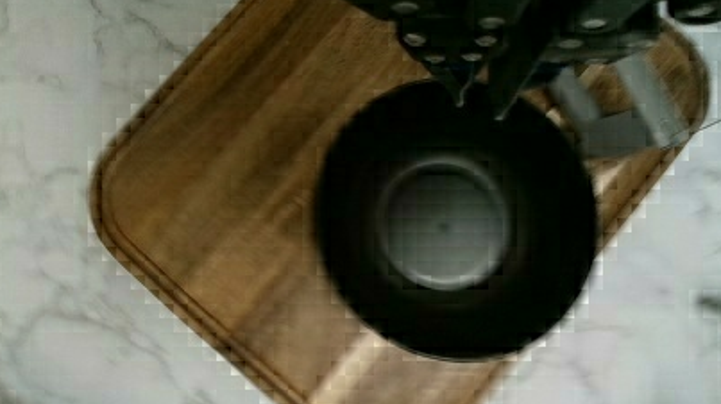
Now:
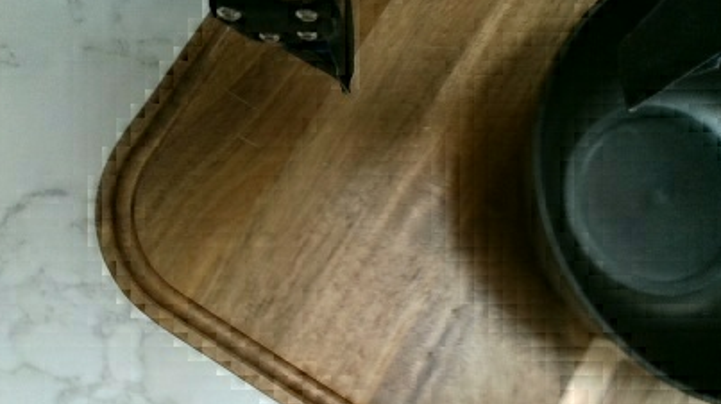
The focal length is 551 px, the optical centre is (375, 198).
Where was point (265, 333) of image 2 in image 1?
[175, 273]
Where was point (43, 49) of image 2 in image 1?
[76, 79]
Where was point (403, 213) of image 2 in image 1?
[274, 212]
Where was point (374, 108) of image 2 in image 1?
[268, 141]
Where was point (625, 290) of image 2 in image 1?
[407, 282]
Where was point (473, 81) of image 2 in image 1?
[336, 131]
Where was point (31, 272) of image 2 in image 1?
[50, 215]
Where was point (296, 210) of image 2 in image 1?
[206, 200]
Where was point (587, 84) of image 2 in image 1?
[396, 145]
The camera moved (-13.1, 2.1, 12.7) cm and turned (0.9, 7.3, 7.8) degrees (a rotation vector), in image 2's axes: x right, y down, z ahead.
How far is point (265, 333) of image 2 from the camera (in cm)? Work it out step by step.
Match in image 1: (175, 273)
Lens distortion: small
Without the rotation = (175, 273) rotated by (-0.9, -7.3, -7.8) degrees = (104, 319)
Parallax in x = 104 - 265 = -161 px
Pixels from centre = 104 - 375 = -271 px
Depth = (focal length × move right - pixels from centre × move ahead) / parallax = (551 × (-13.1) - (-271) × 12.7) / (-161) = (-7218.1 - (-3441.7)) / (-161) = -3776.4 / (-161) = 23.5 cm
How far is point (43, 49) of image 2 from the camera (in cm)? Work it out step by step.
Match in image 1: (76, 79)
Lens distortion: small
Without the rotation = (76, 79) rotated by (-0.9, -7.3, -7.8) degrees = (-35, 128)
Parallax in y = 128 - 49 = 79 px
Pixels from centre = 128 - 198 = -70 px
Depth = (focal length × move down - pixels from centre × move ahead) / parallax = (551 × 2.1 - (-70) × 12.7) / 79 = (1157.1 - (-889)) / 79 = 2046.1 / 79 = 25.9 cm
